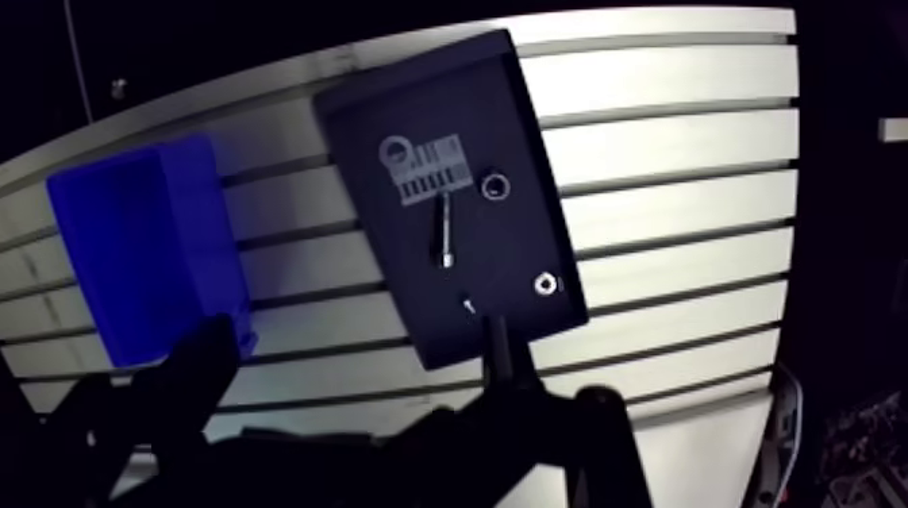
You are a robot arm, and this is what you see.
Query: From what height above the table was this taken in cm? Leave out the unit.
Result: 34.2
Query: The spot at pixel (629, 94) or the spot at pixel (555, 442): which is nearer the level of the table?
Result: spot at pixel (629, 94)
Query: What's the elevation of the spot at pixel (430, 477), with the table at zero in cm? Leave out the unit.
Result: 27.7
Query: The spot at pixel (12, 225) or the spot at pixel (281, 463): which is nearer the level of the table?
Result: spot at pixel (12, 225)
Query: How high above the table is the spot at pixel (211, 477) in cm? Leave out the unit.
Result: 28.1
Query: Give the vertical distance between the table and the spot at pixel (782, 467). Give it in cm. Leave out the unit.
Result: 2.8
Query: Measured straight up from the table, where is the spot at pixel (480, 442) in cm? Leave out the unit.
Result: 26.4
